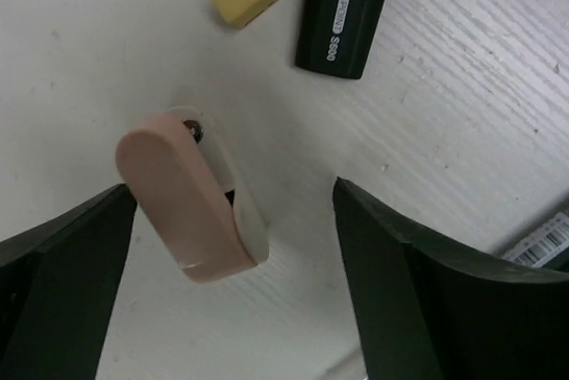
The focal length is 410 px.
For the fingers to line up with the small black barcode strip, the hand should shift 10.8 centimetres to the right.
